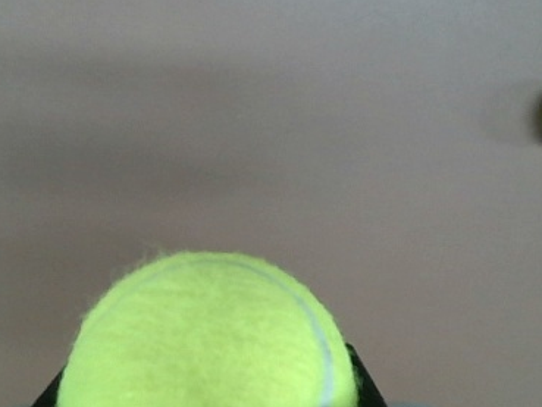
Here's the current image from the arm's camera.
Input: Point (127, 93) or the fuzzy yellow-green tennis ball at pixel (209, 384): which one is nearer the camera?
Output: The fuzzy yellow-green tennis ball at pixel (209, 384) is nearer.
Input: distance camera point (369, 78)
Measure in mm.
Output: 566 millimetres.
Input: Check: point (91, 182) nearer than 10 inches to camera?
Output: Nope.
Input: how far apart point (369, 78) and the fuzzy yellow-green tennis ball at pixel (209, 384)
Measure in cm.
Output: 49.2 centimetres or so.
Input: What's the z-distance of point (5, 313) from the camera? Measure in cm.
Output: The camera is 65.9 centimetres from point (5, 313).
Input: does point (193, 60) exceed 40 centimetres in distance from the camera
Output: Yep.
